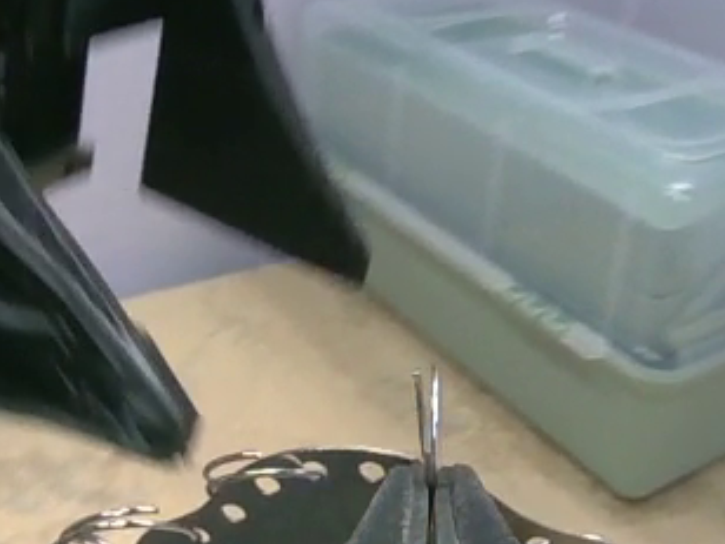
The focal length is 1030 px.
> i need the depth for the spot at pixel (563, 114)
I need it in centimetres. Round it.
59 cm
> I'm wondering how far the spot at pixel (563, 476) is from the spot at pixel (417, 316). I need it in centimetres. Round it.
18 cm
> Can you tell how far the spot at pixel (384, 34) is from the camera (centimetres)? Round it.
73 cm
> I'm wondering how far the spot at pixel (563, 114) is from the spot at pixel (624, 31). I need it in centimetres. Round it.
18 cm
